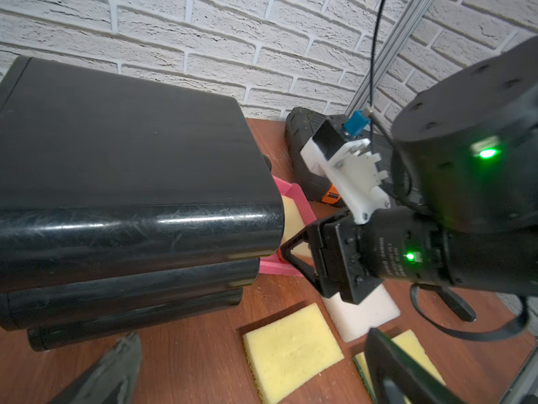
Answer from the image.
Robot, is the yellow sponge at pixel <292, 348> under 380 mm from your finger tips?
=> Yes
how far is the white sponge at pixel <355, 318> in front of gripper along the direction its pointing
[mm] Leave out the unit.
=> 160
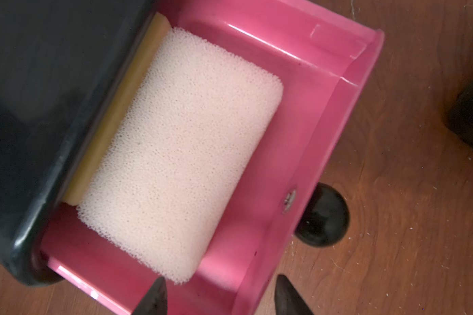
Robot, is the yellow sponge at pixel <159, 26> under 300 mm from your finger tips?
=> Yes
